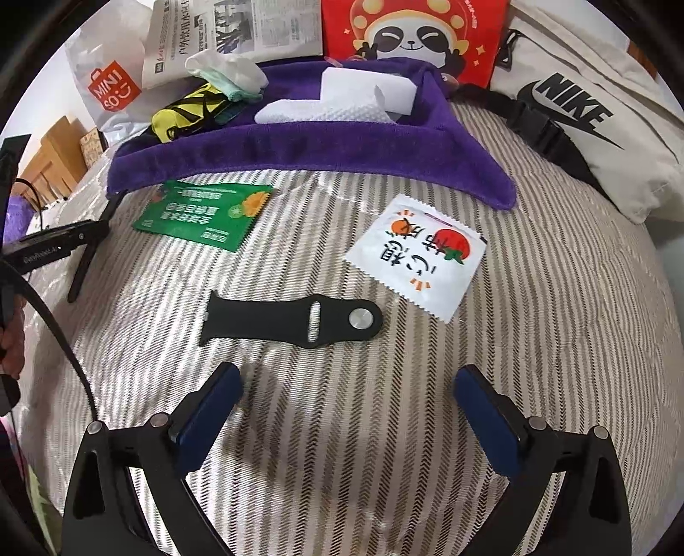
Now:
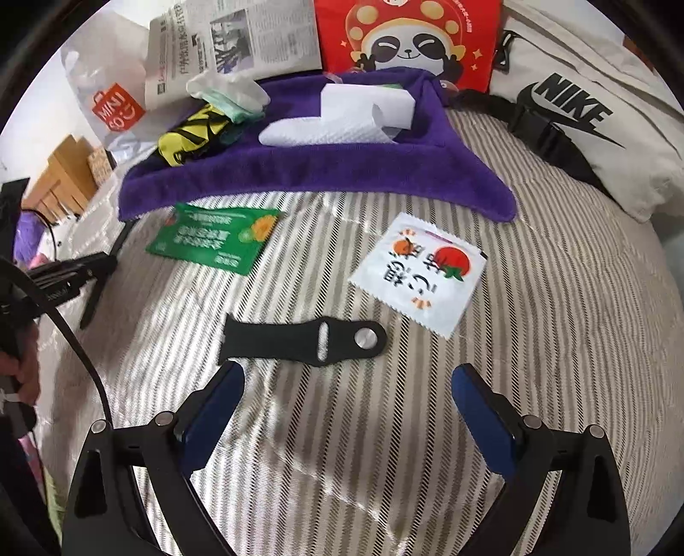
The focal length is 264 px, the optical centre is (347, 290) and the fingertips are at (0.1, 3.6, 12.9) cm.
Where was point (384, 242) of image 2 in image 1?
[381, 221]
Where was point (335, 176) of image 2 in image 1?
[332, 155]
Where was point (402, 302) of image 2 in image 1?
[400, 283]
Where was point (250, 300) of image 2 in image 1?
[237, 276]
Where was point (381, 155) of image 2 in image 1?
[381, 136]
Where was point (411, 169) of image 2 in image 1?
[411, 150]
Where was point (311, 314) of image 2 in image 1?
[301, 292]
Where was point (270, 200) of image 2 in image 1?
[263, 177]
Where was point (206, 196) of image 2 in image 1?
[197, 173]
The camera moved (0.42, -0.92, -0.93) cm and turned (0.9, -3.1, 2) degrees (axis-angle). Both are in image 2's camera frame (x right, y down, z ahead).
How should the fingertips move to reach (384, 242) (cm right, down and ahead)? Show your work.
In image 1: (381, 221)
Lens distortion: small
With the camera's turn undone = (381, 221) rotated by (-0.9, 3.1, -2) degrees = (393, 223)
Shift in y = 223 - 242 = -19 px
Pixels from centre = 223 - 290 = -67 px
Depth = (focal length * move down - pixels from centre * move ahead) / shift = (264 * (-0.92) - (-67) * (-0.93)) / (-19) = (-242.88 - 62.31) / (-19) = -305.19 / (-19) = 16.1 cm
Right of the camera = (x - centre x) * depth / focal length = (384 - 347) * 16.1 / 264 = 2.3 cm
Down from the camera = (y - centre y) * depth / focal length = (242 - 290) * 16.1 / 264 = -2.9 cm
Offset = (right, down, depth) - fingertips = (2.3, -2.9, 16.1) - (0.1, 3.6, 12.9) = (2.2, -6.5, 3.2) cm
If I closed now, would that point be between the fingertips? no
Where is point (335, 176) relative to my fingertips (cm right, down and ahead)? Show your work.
In image 1: (332, 155)
Lens distortion: too large to triangulate
Estimated depth: about 17.8 cm
Right of the camera: about -0.8 cm
Down from the camera: about -8.3 cm
Offset = (right, down, depth) - fingertips = (-0.8, -8.3, 17.8) - (0.1, 3.6, 12.9) = (-0.9, -11.9, 4.9) cm
If I closed now, would that point be between the fingertips? no
